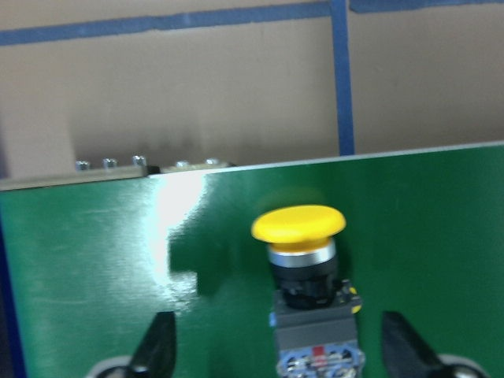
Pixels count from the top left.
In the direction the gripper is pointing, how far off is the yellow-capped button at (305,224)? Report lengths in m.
0.011 m.
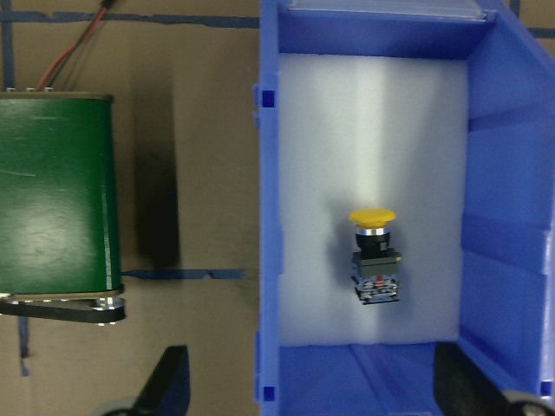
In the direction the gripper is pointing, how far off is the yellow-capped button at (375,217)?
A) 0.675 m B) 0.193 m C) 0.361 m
B
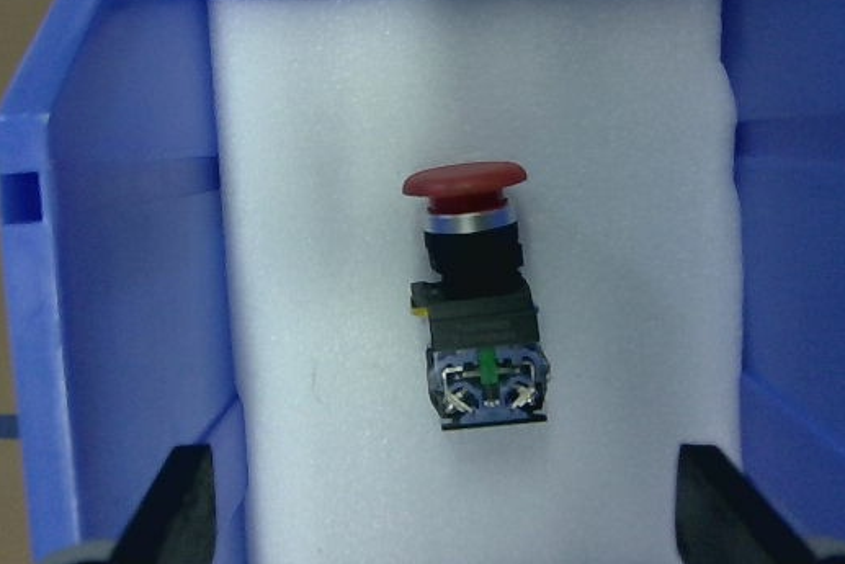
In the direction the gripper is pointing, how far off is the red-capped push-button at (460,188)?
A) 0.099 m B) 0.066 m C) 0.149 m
B
